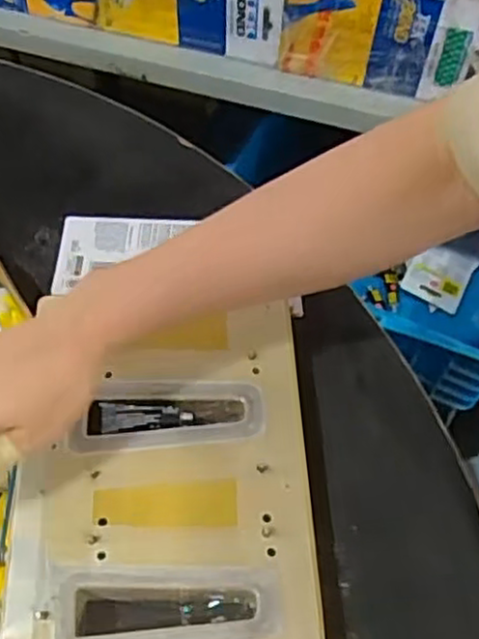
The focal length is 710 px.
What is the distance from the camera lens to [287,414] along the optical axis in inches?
16.46

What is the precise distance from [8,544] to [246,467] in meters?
0.140

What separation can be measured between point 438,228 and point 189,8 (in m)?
0.363

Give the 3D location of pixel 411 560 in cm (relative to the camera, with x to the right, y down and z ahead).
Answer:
(10.0, 14.1, 42.3)

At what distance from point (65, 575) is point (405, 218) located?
25.5 centimetres

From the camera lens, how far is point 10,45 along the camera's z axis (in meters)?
0.686

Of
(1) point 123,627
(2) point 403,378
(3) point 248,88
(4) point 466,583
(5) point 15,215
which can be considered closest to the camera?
(1) point 123,627

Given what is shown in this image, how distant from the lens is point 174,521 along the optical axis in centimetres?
38.7

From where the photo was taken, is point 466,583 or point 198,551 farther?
point 466,583

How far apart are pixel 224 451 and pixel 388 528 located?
0.110 metres

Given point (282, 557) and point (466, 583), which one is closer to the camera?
point (282, 557)

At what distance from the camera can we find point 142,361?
430 millimetres

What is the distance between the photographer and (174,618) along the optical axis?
1.189 ft

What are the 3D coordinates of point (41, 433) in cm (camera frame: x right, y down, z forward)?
(-9.6, 5.5, 33.8)

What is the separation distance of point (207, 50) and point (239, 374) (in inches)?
14.23

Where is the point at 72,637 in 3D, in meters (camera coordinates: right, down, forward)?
(-0.084, 0.161, 0.350)

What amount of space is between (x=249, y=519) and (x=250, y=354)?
10.2 centimetres

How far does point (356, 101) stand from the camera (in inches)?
25.01

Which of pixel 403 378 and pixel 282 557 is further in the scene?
pixel 403 378

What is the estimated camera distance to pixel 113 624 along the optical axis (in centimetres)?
35.6

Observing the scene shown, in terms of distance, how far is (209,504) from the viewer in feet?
1.289

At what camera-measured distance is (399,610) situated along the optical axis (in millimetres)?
408

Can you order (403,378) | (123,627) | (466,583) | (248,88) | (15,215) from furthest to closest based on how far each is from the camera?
(248,88) → (15,215) → (403,378) → (466,583) → (123,627)
